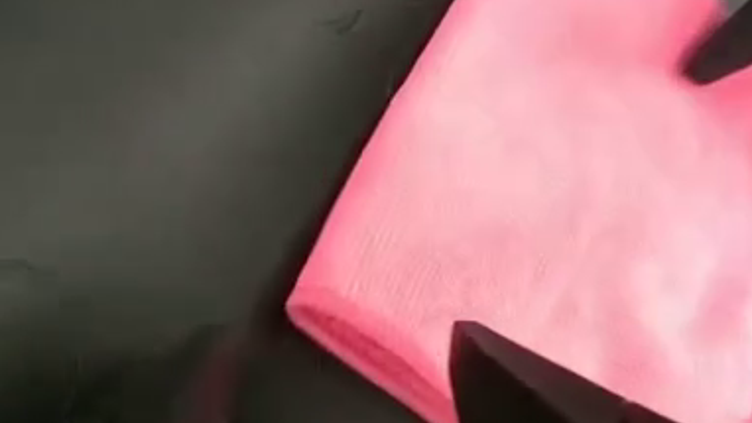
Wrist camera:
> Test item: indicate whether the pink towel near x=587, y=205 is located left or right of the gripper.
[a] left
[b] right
[b]
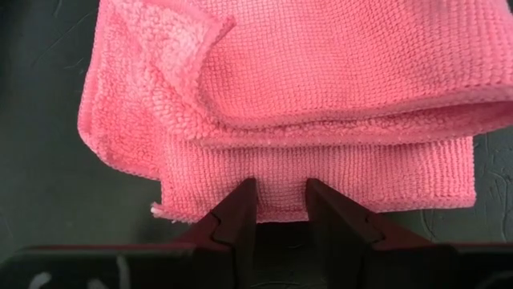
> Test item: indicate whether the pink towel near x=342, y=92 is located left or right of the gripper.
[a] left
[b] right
[b]
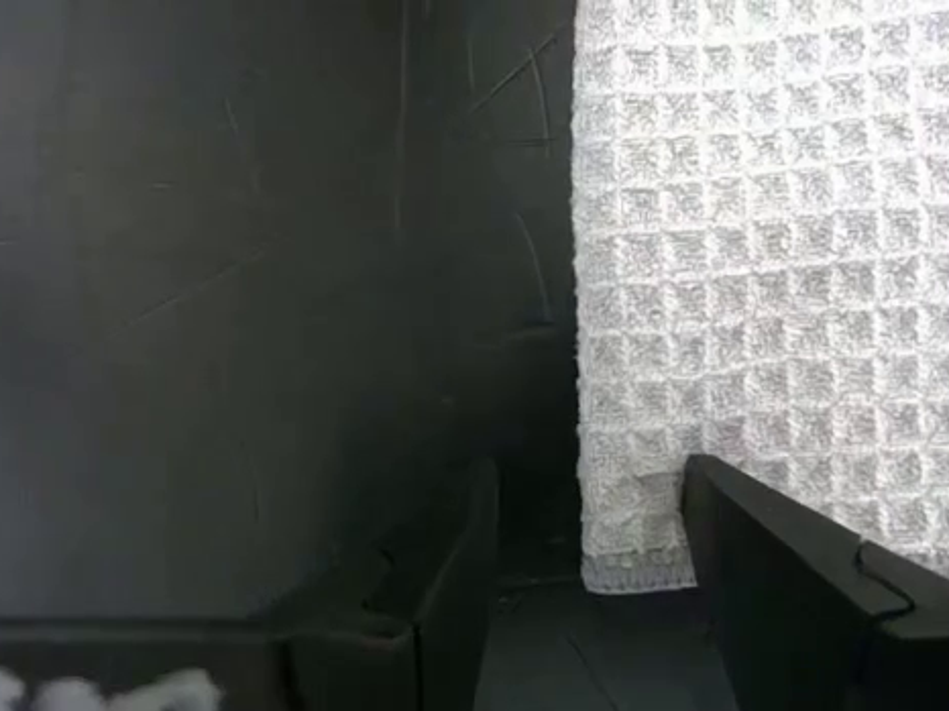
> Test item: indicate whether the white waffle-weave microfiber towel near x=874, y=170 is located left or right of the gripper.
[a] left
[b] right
[b]
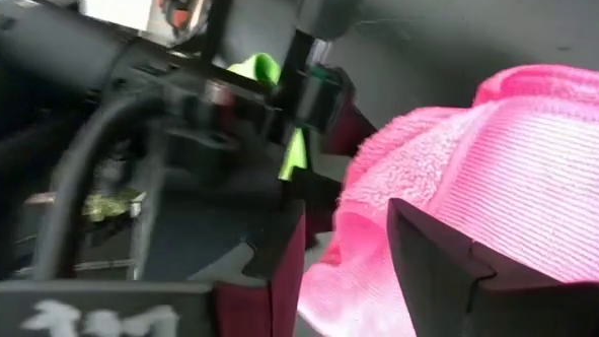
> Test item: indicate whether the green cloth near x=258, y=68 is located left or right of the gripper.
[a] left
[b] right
[a]
